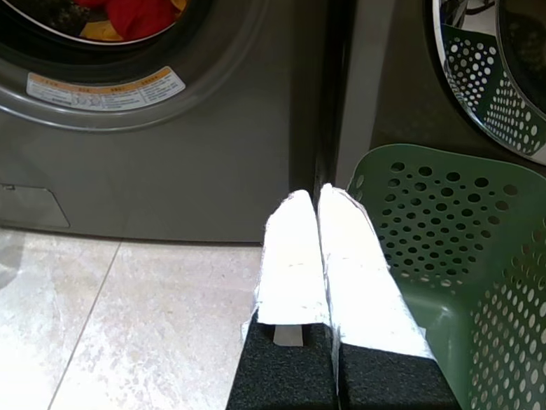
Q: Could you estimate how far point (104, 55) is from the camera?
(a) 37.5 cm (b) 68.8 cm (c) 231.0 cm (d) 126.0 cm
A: b
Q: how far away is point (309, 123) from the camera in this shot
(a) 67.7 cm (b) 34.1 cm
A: a
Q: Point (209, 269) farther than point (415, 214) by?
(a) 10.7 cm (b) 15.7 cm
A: b
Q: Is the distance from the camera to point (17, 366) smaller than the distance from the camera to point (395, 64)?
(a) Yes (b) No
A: b
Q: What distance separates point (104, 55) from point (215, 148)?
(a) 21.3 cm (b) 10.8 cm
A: a
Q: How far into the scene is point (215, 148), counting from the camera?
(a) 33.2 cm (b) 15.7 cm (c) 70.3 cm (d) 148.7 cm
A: c
